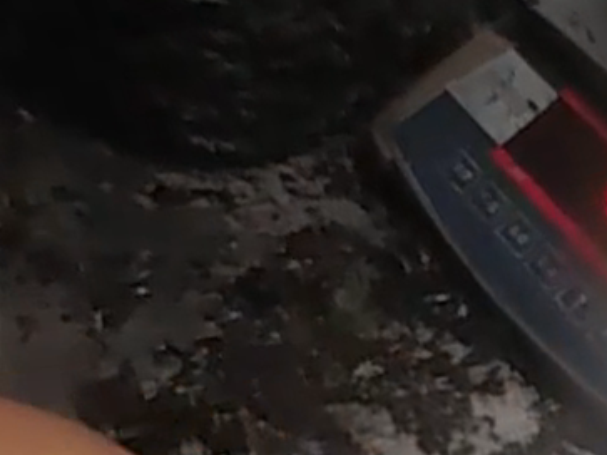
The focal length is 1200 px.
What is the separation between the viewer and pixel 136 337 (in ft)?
2.118

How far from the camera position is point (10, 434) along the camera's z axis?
346 millimetres

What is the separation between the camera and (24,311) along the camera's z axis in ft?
2.155

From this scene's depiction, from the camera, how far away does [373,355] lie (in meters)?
0.627

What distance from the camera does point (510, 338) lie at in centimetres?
62.7

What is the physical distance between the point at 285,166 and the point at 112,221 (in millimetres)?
108

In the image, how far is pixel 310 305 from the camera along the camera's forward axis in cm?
65.4

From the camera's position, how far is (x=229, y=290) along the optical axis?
2.176ft

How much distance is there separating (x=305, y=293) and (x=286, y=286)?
0.011m

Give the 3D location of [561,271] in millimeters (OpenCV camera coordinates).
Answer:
(137, 24, 626)

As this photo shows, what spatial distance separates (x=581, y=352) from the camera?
23.71 inches

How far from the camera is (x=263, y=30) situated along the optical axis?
2.278ft

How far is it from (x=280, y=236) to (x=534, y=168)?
0.150 m

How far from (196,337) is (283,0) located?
0.650 ft

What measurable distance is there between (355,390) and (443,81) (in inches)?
8.06

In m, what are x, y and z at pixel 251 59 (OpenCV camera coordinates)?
(-0.029, -0.098, 0.709)

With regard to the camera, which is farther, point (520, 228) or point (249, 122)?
point (249, 122)

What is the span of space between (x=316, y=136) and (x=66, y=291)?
0.193 m

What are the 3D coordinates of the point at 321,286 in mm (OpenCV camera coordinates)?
(10, 33, 660)
